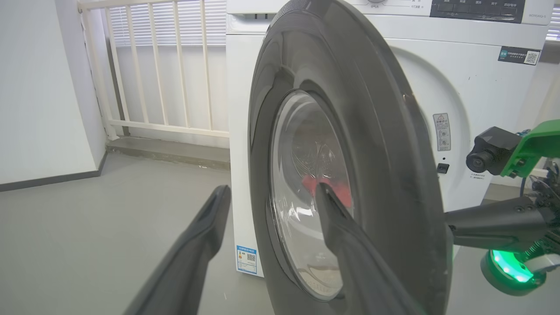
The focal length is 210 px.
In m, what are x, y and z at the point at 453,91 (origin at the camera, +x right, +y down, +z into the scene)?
(0.331, -0.150, 0.397)

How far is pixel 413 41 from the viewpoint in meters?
0.382

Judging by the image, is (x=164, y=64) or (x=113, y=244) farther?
(x=164, y=64)

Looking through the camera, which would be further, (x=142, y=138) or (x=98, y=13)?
(x=142, y=138)

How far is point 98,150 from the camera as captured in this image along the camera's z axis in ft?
4.881

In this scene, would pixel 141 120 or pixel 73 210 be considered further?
pixel 141 120

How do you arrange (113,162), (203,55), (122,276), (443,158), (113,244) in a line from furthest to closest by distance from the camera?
(113,162) → (203,55) → (113,244) → (122,276) → (443,158)

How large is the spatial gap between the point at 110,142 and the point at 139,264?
150.4 centimetres

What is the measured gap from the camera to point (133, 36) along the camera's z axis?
1368 millimetres

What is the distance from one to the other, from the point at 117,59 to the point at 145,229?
4.308 feet

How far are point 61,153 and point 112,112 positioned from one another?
0.564 meters

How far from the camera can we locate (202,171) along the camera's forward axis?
153.2cm

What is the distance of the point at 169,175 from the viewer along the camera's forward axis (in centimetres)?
145.9

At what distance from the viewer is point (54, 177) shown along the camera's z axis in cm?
129.7

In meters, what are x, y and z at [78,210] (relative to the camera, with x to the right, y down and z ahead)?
(-1.048, 0.216, 1.054)

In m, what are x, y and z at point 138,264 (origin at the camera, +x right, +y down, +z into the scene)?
(-0.530, 0.354, 0.769)

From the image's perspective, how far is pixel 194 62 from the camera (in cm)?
136.2

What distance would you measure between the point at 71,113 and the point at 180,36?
81.2 cm

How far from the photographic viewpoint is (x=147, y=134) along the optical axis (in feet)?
5.948

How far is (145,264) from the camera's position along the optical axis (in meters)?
0.769

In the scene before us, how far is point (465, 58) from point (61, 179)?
6.622 ft

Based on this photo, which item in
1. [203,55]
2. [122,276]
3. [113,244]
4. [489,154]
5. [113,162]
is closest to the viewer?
[489,154]

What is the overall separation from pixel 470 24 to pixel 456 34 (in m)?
0.026
